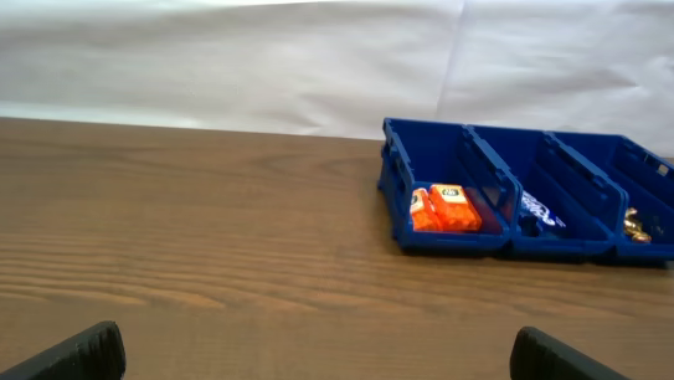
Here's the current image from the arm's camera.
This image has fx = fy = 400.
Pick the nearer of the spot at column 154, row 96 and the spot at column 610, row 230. the spot at column 610, row 230
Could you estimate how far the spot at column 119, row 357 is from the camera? 9.5 cm
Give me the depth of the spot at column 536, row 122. 62.2 cm
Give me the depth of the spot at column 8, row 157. 46.4 cm
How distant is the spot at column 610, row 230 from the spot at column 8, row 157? 66.6 cm
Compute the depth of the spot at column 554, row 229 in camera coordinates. 42.0 cm
